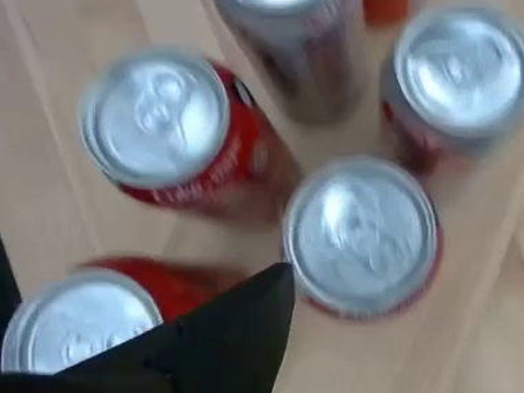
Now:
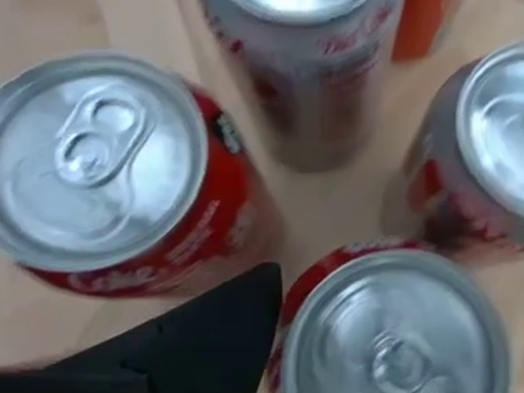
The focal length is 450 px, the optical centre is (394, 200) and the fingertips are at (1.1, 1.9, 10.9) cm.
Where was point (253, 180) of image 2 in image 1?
[265, 127]
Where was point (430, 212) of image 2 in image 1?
[395, 141]
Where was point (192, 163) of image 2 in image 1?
[220, 115]
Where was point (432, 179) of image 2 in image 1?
[389, 116]
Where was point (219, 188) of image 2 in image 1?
[239, 131]
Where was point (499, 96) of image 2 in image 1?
[429, 49]
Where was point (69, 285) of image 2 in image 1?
[152, 199]
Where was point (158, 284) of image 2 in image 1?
[208, 200]
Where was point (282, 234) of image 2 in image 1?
[297, 173]
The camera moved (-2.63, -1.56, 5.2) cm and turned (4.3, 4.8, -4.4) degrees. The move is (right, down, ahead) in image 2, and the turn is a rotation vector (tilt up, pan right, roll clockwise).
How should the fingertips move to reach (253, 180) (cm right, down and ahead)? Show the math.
Same point in image 1: (265, 127)
Lens distortion: small
Corrected for the turn = (265, 127) rotated by (-4.3, -4.8, 4.4) degrees = (230, 148)
Disparity in y = 148 − 180 = -32 px
Pixels from centre = 148 − 200 = -52 px
Depth = (focal length × move down − pixels from centre × move ahead) / disparity = (450 × (-1.56) − (-52) × 5.2) / (-32) = (-702 − (-270.4)) / (-32) = -431.6 / (-32) = 13.5 cm
Right of the camera = (x − centre x) × depth / focal length = (253 − 394) × 13.5 / 450 = -4.2 cm
Down from the camera = (y − centre y) × depth / focal length = (180 − 200) × 13.5 / 450 = -0.6 cm
Offset = (right, down, depth) − fingertips = (-4.2, -0.6, 13.5) − (1.1, 1.9, 10.9) = (-5.3, -2.5, 2.6) cm
Is that point where the fingertips would close? no
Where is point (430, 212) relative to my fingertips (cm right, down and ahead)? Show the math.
Same point in image 1: (395, 141)
Lens distortion: small
Corrected for the turn = (395, 141) rotated by (-4.3, -4.8, 4.4) degrees = (361, 174)
Disparity in x = 361 − 430 = -69 px
Pixels from centre = 361 − 394 = -33 px
Depth = (focal length × move right − pixels from centre × move ahead) / disparity = (450 × (-2.63) − (-33) × 5.2) / (-69) = (-1183.5 − (-171.6)) / (-69) = -1011.9 / (-69) = 14.7 cm
Right of the camera = (x − centre x) × depth / focal length = (430 − 394) × 14.7 / 450 = 1.2 cm
Down from the camera = (y − centre y) × depth / focal length = (212 − 200) × 14.7 / 450 = 0.4 cm
Offset = (right, down, depth) − fingertips = (1.2, 0.4, 14.7) − (1.1, 1.9, 10.9) = (0.1, -1.5, 3.8) cm
Is that point where the fingertips would close? no
